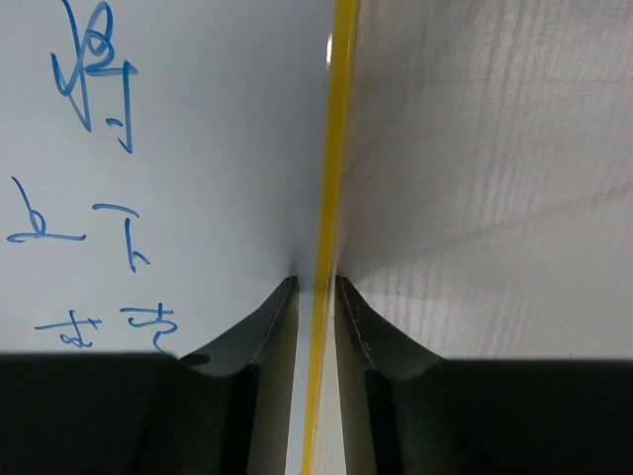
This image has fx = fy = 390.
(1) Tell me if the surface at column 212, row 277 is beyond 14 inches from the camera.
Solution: No.
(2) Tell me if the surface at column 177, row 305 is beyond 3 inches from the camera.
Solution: Yes.
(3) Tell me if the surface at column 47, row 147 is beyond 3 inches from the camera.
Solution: Yes.
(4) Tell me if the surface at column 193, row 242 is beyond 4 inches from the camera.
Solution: Yes.
